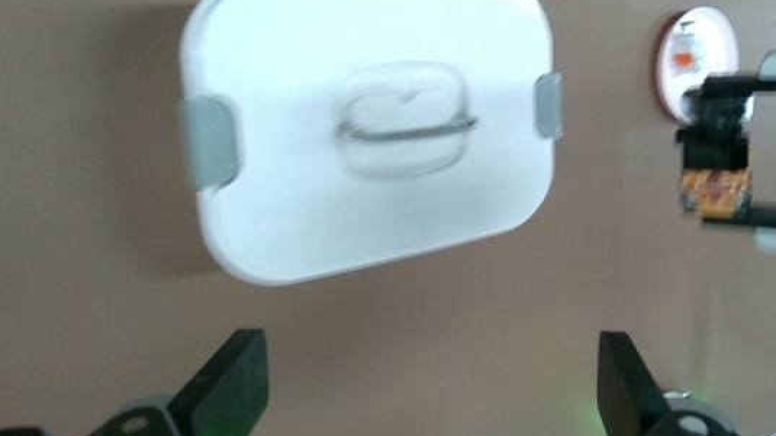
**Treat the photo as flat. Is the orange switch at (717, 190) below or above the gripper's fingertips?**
Above

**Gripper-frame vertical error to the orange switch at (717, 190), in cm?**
3.3 cm up

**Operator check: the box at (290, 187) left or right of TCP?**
Left

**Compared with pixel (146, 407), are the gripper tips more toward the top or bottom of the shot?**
Top

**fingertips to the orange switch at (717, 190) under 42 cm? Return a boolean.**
True

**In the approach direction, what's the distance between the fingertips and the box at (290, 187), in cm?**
26.9 cm

